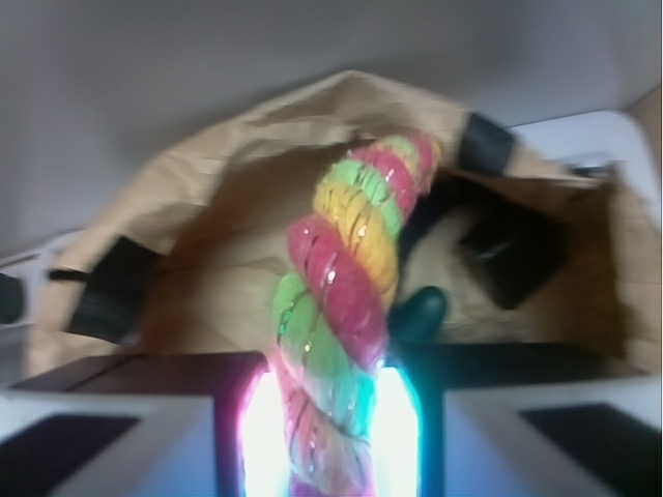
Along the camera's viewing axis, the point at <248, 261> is 21.0cm out.
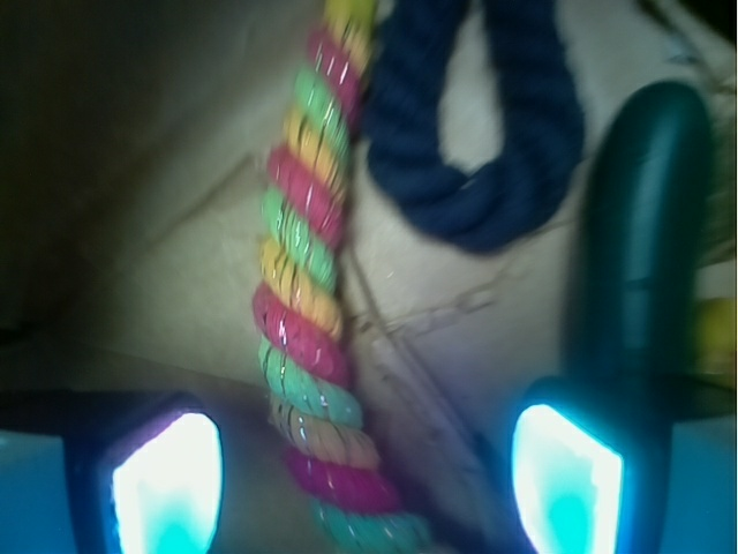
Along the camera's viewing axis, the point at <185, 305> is 10.1cm out.
